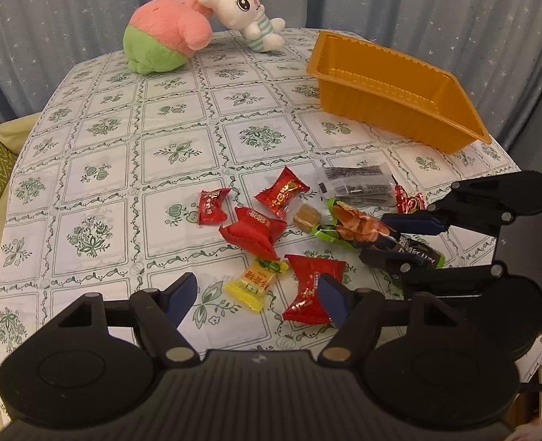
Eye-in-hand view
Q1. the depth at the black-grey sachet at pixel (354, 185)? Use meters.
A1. 0.242 meters

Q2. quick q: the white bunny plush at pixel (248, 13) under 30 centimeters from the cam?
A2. No

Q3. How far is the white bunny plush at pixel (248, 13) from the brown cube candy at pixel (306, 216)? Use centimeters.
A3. 39.1 centimeters

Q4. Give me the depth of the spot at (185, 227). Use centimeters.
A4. 22.8 centimeters

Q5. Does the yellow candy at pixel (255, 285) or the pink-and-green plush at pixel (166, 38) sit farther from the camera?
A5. The pink-and-green plush

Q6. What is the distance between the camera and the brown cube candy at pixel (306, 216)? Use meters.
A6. 0.232 meters

